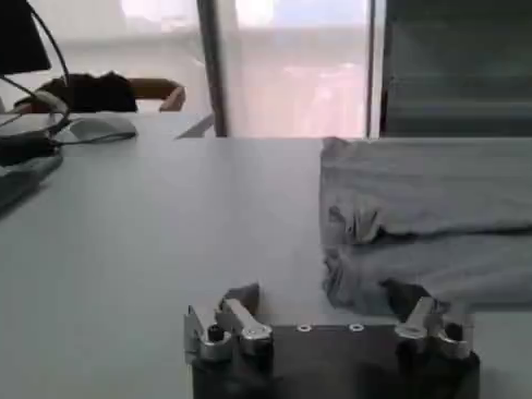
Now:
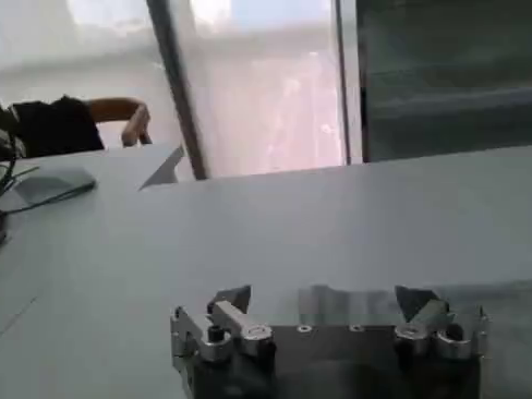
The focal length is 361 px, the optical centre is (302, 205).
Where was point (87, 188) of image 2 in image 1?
[130, 135]
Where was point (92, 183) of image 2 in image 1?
[134, 132]
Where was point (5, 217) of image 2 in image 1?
[62, 146]
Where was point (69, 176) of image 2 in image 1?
[116, 123]
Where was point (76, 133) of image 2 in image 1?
[117, 106]
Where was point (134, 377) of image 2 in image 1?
[162, 246]
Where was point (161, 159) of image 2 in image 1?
[195, 121]
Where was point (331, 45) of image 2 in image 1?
[364, 48]
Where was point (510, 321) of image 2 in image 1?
[464, 238]
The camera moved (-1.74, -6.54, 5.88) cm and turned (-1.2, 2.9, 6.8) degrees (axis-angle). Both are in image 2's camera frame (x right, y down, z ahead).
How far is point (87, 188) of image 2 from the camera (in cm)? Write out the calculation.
Match in image 1: (130, 135)
Lens distortion: small
Without the rotation = (130, 135) rotated by (1.2, -2.9, -6.8) degrees = (98, 148)
Disparity in y = 148 - 188 = -40 px
Pixels from centre = 148 - 205 = -57 px
Depth = (focal length · move down - pixels from centre · move ahead) / disparity = (361 · (-6.54) - (-57) · 5.88) / (-40) = (-2360.94 - (-335.16)) / (-40) = -2025.78 / (-40) = 50.6 cm
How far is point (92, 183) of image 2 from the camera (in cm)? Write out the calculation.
Match in image 1: (134, 132)
Lens distortion: small
Without the rotation = (134, 132) rotated by (1.2, -2.9, -6.8) degrees = (102, 144)
Disparity in y = 144 - 183 = -39 px
Pixels from centre = 144 - 205 = -61 px
Depth = (focal length · move down - pixels from centre · move ahead) / disparity = (361 · (-6.54) - (-61) · 5.88) / (-39) = (-2360.94 - (-358.68)) / (-39) = -2002.26 / (-39) = 51.3 cm
